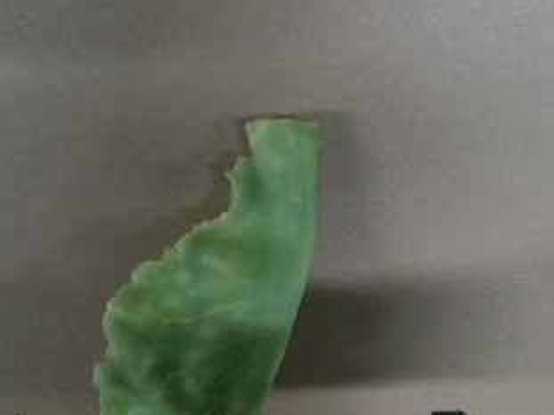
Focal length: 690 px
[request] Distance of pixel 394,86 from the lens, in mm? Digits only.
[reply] 160
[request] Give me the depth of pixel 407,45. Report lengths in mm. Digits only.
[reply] 157
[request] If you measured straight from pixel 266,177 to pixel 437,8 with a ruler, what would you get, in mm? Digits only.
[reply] 54
